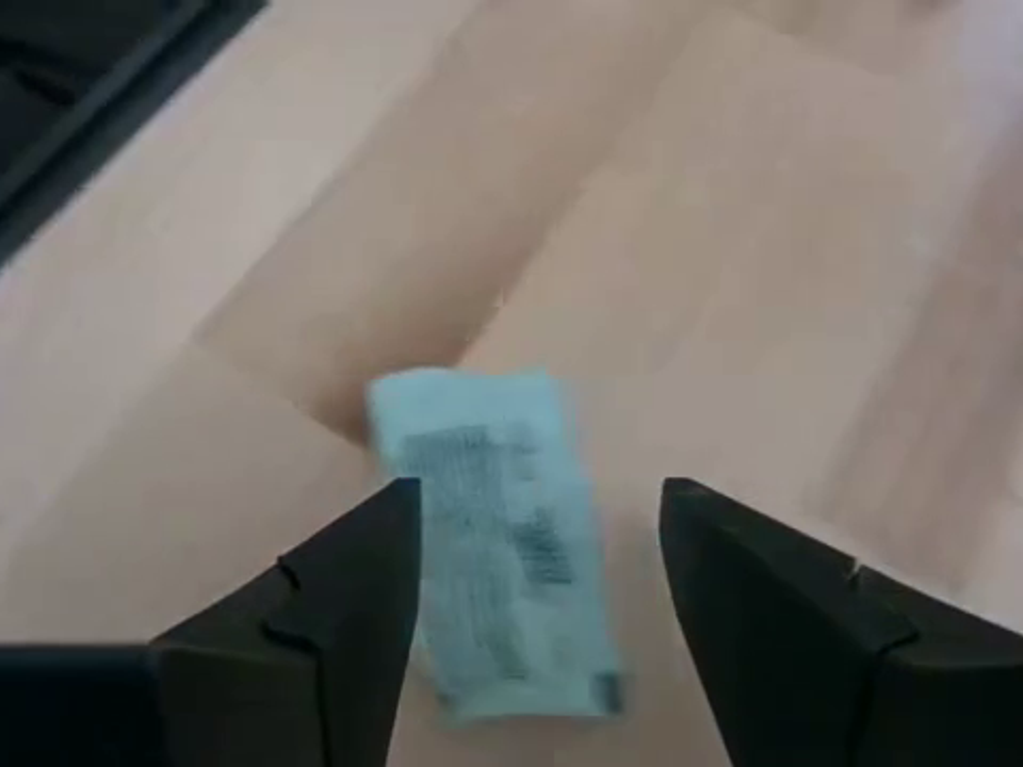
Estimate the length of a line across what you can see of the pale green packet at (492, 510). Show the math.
Real span ≈ 6.0 cm
Endpoints: (463, 372), (536, 713)
Apparent span = √((536 - 463)² + (713 - 372)²) = 349 px
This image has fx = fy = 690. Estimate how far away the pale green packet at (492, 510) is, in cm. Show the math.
Depth = focal length · real span / apparent span = 690 · 6.0 / 349 = 11.9 cm
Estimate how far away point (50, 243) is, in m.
0.15
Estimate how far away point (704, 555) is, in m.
0.09
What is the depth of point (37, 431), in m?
0.13
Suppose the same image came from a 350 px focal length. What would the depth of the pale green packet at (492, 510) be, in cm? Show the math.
Depth = focal length · real span / apparent span = 350 · 6.0 / 349 = 6.0 cm
